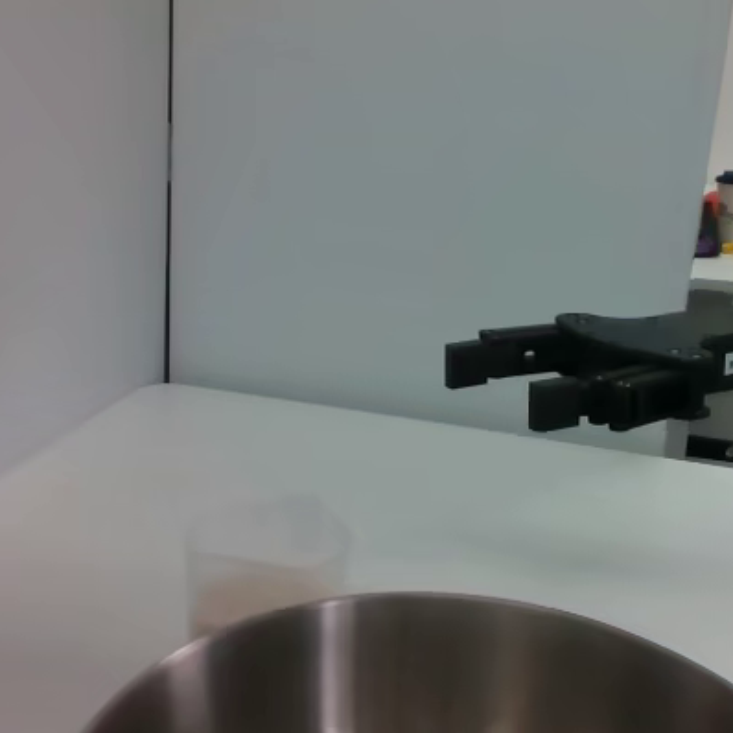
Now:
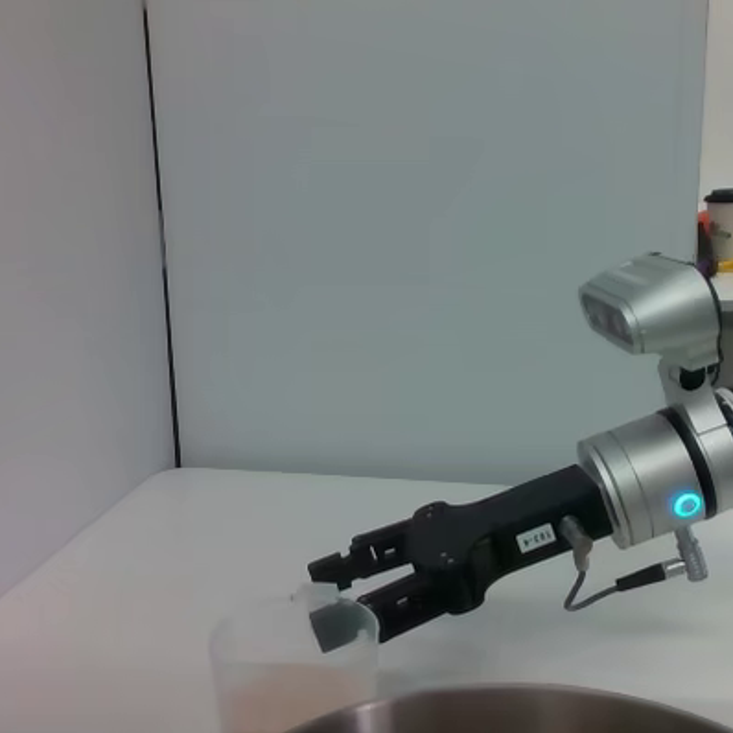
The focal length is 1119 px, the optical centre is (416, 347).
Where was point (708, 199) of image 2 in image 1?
[719, 179]
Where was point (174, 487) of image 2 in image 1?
[164, 399]
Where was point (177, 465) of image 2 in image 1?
[166, 380]
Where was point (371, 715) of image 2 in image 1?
[335, 611]
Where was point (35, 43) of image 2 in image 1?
out of view
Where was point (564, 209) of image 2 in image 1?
[573, 160]
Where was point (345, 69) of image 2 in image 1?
out of view
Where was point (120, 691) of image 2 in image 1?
[92, 582]
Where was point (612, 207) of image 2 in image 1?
[621, 162]
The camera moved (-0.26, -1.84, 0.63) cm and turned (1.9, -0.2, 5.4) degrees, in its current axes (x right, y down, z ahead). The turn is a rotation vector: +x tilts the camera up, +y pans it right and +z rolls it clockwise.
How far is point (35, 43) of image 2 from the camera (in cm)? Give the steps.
In image 1: out of view, so can't triangulate
Depth ~ 69.6 cm
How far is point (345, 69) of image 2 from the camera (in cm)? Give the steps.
In image 1: out of view, so can't triangulate
Depth ~ 81.7 cm
